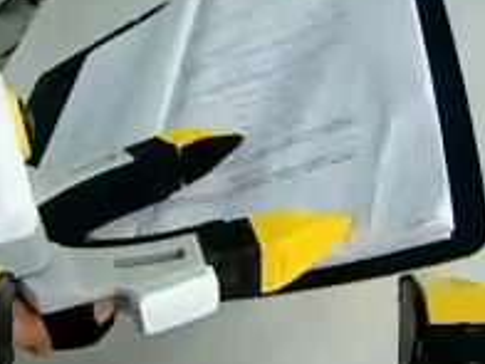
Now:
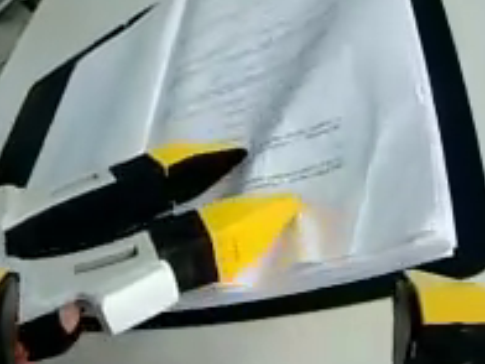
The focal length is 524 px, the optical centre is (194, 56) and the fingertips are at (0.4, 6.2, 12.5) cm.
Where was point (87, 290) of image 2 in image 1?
[126, 287]
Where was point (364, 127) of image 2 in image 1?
[375, 123]
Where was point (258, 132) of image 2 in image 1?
[269, 123]
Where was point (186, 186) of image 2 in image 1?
[198, 164]
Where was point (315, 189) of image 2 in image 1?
[328, 177]
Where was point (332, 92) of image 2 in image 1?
[343, 90]
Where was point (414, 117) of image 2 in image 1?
[419, 115]
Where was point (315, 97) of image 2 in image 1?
[326, 94]
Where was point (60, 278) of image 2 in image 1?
[98, 270]
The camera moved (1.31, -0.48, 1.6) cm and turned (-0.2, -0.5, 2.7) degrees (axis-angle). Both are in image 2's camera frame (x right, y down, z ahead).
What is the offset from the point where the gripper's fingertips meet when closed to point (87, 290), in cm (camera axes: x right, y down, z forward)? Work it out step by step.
Match in image 1: (126, 287)
Lens distortion: too large to triangulate
Estimated depth ≈ 17.2 cm
Right of the camera ≈ -3.8 cm
Down from the camera ≈ 8.4 cm
Offset = (right, down, depth) - fingertips = (-3.8, 8.4, 17.2) - (0.4, 6.2, 12.5) = (-4.2, 2.2, 4.7) cm
Would closing now pinch that exact spot? no
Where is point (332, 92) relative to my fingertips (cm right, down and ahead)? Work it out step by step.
Match in image 1: (343, 90)
Lens distortion: too large to triangulate
Estimated depth ≈ 25.1 cm
Right of the camera ≈ 6.8 cm
Down from the camera ≈ 1.8 cm
Offset = (right, down, depth) - fingertips = (6.8, 1.8, 25.1) - (0.4, 6.2, 12.5) = (6.4, -4.4, 12.6) cm
Would closing now pinch that exact spot? no
